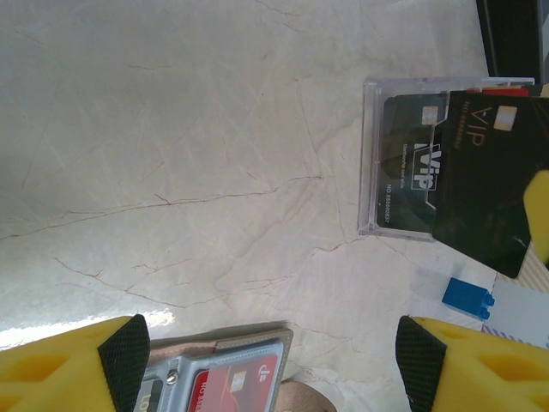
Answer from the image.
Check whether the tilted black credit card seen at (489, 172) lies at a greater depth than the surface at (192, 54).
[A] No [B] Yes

B

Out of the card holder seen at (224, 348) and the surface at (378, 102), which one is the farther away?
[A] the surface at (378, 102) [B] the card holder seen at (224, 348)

A

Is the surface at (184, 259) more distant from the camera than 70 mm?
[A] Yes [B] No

A

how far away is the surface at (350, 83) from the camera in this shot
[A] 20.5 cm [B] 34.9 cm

A

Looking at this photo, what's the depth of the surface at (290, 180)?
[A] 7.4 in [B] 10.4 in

A

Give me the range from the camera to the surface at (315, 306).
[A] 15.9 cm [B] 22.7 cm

B

